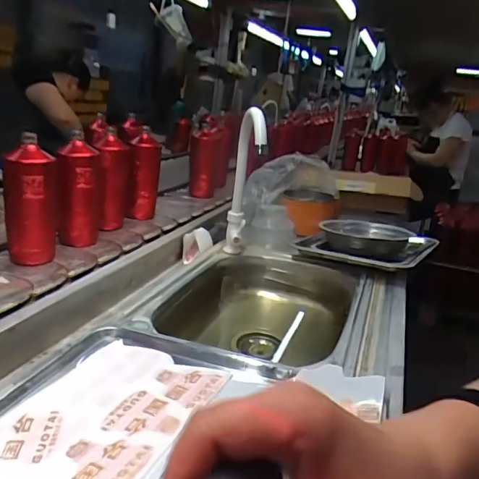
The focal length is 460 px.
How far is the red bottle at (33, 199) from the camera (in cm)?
75.8
